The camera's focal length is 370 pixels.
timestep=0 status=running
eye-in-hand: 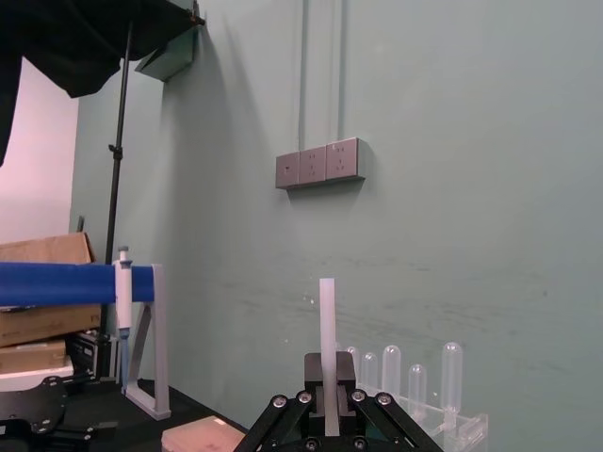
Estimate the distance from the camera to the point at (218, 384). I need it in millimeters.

approx. 1156 millimetres

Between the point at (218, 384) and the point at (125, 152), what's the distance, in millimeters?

approx. 1271 millimetres

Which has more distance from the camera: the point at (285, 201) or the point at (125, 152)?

the point at (125, 152)

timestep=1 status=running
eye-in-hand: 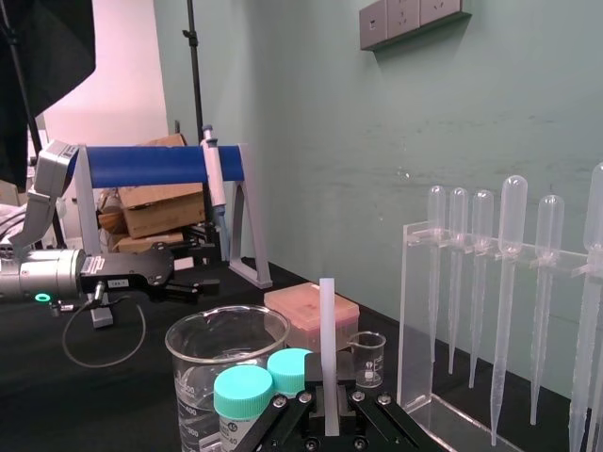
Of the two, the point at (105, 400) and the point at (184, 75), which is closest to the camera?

the point at (105, 400)

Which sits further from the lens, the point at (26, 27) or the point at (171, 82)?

the point at (171, 82)

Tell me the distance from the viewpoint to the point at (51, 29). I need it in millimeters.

approx. 1099 millimetres

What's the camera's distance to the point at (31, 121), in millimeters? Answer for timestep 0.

approx. 2337 millimetres

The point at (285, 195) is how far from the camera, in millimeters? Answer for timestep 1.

approx. 1319 millimetres

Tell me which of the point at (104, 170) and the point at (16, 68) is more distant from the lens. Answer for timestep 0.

the point at (104, 170)

